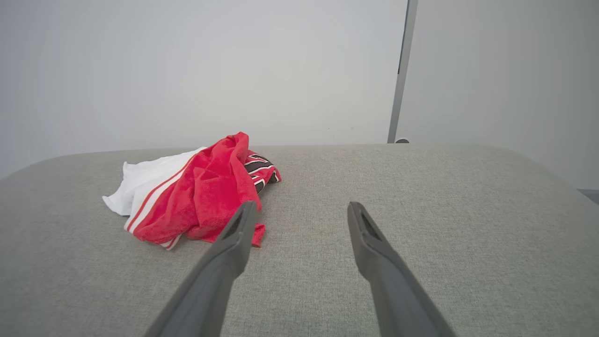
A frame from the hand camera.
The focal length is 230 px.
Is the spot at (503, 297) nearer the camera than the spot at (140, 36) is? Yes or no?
yes
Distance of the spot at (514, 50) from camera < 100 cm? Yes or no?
yes
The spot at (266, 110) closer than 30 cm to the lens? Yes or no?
no
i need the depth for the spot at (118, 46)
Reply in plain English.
59.1 cm.
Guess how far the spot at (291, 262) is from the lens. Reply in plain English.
It's about 22.2 cm away.
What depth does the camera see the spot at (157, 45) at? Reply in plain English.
I'd estimate 58.8 cm.
